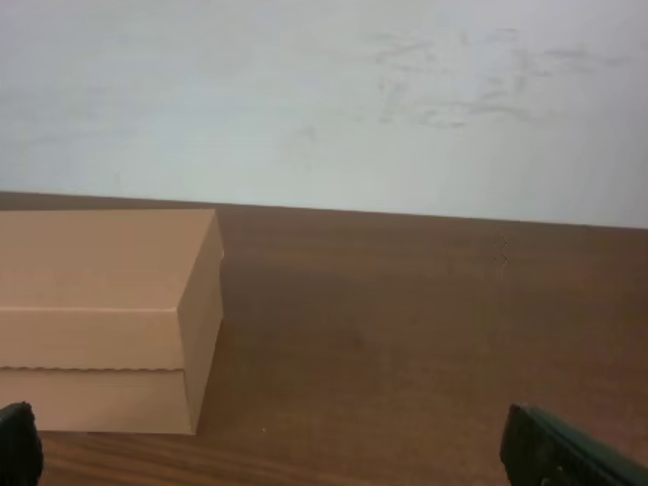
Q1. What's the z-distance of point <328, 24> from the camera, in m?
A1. 0.538 m.

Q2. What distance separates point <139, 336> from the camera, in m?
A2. 0.259 m.

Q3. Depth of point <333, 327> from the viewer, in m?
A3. 0.411 m.

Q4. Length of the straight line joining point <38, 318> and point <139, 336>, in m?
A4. 0.056 m.

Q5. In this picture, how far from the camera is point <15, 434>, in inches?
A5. 3.2 in.

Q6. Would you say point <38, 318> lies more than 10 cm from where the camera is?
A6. Yes.

